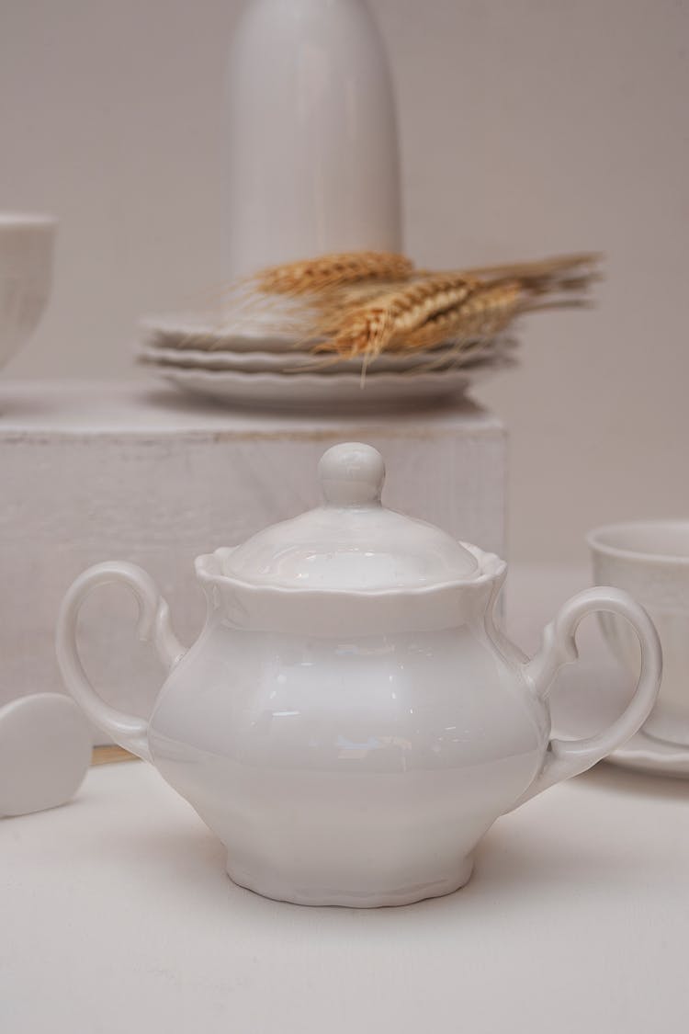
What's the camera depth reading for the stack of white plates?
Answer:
~0.915 m
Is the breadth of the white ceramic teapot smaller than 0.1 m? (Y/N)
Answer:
N
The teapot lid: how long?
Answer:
~0.077 m
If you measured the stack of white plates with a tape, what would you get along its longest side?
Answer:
~0.145 m
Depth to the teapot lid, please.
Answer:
~0.753 m
